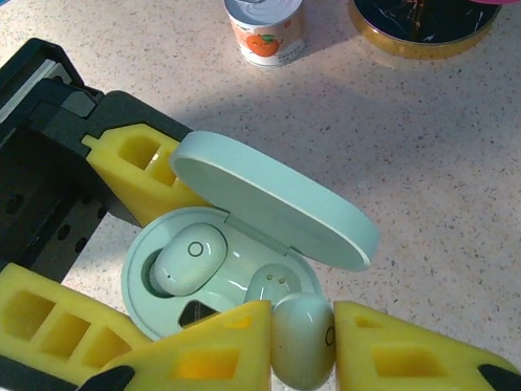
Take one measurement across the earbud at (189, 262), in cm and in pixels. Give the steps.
Actual span: about 1.5 cm
Opposite edges: (168, 243), (208, 279)
Apparent span = sqrt((208 - 168)^2 + (279 - 243)^2) = 54 px
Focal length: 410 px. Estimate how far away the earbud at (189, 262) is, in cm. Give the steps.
Depth = focal length * actual span / apparent span = 410 * 1.5 / 54 = 11.4 cm
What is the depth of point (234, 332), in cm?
7.4
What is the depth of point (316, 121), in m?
0.393
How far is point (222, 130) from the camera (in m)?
0.398
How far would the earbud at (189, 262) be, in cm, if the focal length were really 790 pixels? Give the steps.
Depth = focal length * actual span / apparent span = 790 * 1.5 / 54 = 21.9 cm
